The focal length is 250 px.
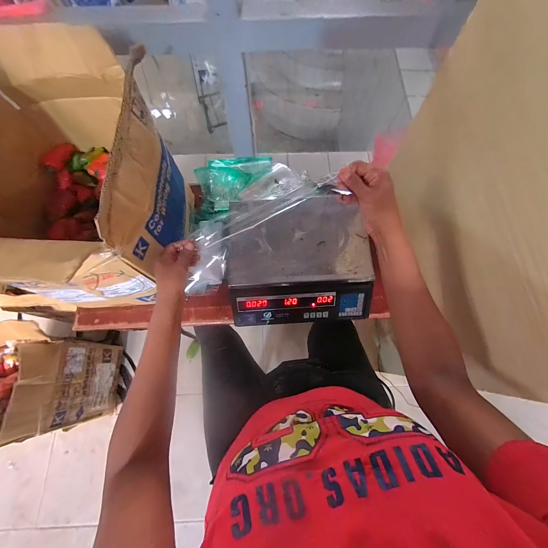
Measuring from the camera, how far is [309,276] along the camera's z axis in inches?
22.27

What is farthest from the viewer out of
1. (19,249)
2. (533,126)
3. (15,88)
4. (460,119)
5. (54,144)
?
(54,144)

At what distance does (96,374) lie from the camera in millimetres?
869

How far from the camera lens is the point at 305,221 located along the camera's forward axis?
594 millimetres

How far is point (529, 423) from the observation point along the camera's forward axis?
115.8 centimetres

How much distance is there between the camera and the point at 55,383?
2.380 ft

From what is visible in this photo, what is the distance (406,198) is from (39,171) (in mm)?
807

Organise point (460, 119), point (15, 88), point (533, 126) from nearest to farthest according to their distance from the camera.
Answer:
point (533, 126) < point (460, 119) < point (15, 88)

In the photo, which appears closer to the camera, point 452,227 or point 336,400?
point 336,400

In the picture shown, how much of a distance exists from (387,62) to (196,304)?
2.00 m

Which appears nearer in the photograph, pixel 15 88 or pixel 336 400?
pixel 336 400

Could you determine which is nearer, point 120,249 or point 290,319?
point 120,249

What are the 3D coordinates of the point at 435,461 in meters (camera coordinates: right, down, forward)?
(0.138, 0.161, 0.210)

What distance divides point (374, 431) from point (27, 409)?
0.87m

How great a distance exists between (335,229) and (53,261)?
523mm

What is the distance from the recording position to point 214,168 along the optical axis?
2.414 ft

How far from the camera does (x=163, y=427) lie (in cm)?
34.3

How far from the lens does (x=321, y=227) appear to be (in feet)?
1.95

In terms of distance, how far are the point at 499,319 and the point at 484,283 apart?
5.5cm

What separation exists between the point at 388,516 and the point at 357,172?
1.295ft

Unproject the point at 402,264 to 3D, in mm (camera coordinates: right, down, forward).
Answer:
(186, -14, 353)

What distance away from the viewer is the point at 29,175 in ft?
1.70

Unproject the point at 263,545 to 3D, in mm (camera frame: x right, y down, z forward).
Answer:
(-8, 201, 182)
